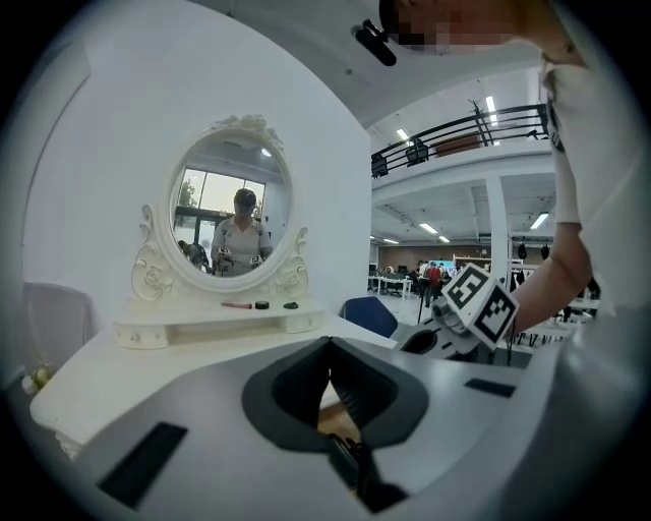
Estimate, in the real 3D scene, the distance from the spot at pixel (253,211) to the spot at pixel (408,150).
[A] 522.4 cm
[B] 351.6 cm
B
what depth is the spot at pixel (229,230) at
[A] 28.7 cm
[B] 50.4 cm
B
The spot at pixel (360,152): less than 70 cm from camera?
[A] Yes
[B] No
B
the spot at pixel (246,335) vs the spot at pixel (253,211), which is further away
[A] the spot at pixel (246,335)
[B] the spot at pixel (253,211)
B
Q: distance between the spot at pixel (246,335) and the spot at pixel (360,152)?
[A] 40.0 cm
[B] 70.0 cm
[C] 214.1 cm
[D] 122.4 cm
D
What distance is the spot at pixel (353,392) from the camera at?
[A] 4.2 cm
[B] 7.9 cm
B
